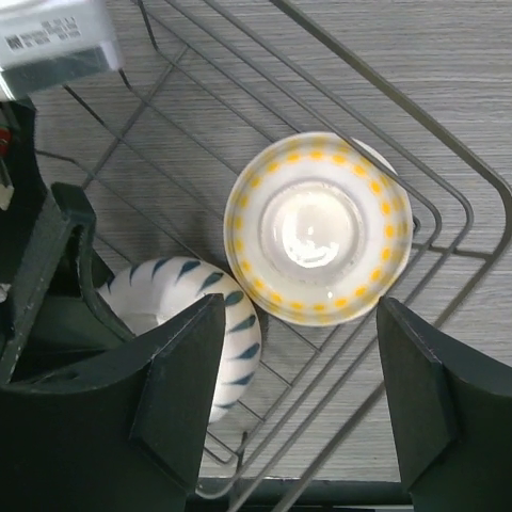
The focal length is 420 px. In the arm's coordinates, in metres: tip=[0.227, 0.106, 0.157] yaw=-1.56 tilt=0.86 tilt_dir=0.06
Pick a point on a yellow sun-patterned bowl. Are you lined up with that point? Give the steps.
Yellow sun-patterned bowl: at (318, 223)
Going straight down, the gripper lands at: (309, 285)
Gap right in the image ≈ 0.004 m
Gap up in the image ≈ 0.034 m
Image right, in the arm's axes = (cos(yaw), sin(yaw)) = (cos(-1.56), sin(-1.56)) = (0.011, -1.000)
Image up, in the arm's axes = (-sin(yaw), cos(yaw)) = (1.000, 0.011)
Move = gap right · image right + gap up · image up = 0.004 · (0.011, -1.000) + 0.034 · (1.000, 0.011) = (0.034, -0.004) m
Goal = tip + move = (0.227, 0.106) + (0.034, -0.004) = (0.261, 0.102) m
Distance to move = √(0.034² + (-0.004)²) = 0.034 m
Lined up (within 0.02 m)? 0.034 ≥ 0.02, so no
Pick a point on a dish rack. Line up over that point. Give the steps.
Dish rack: at (441, 235)
Going straight down, the gripper lands at: (309, 285)
Gap right in the image ≈ 0.088 m
Gap up in the image ≈ 0.031 m
Image right, in the arm's axes = (cos(yaw), sin(yaw)) = (cos(-1.56), sin(-1.56)) = (0.011, -1.000)
Image up, in the arm's axes = (-sin(yaw), cos(yaw)) = (1.000, 0.011)
Move = gap right · image right + gap up · image up = 0.088 · (0.011, -1.000) + 0.031 · (1.000, 0.011) = (0.032, -0.088) m
Goal = tip + move = (0.227, 0.106) + (0.032, -0.088) = (0.259, 0.018) m
Distance to move = √(0.032² + (-0.088)²) = 0.094 m
Lined up already (within 0.02 m)? 0.094 ≥ 0.02, so no
